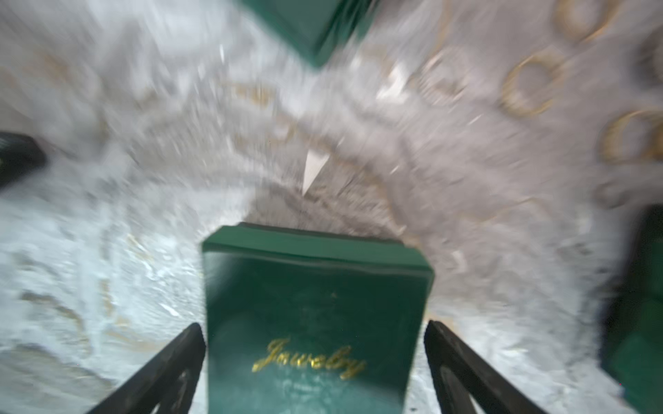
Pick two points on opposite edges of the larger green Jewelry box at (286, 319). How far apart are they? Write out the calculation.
Real span ≈ 8.1 cm
Edge pixels: (207, 319), (421, 319)
Span in the image = 421 − 207 = 214 px
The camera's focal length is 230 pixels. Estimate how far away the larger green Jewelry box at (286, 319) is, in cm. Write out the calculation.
Depth = focal length × real span ÷ span in the image = 230 × 8.1 ÷ 214 = 8.7 cm
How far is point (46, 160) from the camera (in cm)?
12.4
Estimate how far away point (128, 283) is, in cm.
13.5
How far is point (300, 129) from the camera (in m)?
0.110
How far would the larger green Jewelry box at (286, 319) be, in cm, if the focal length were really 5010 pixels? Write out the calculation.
Depth = focal length × real span ÷ span in the image = 5010 × 8.1 ÷ 214 = 189.6 cm
